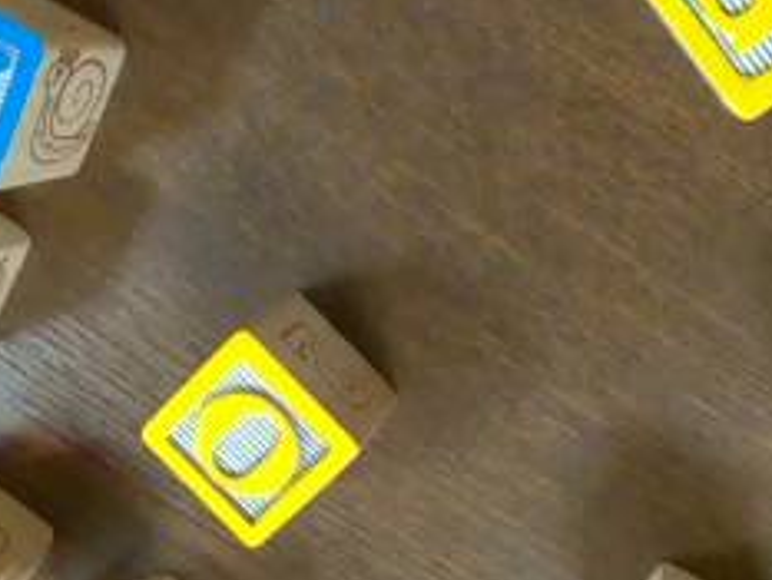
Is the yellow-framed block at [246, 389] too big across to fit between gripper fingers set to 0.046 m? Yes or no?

No.

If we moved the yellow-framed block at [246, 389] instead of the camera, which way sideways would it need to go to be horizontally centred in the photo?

Right.

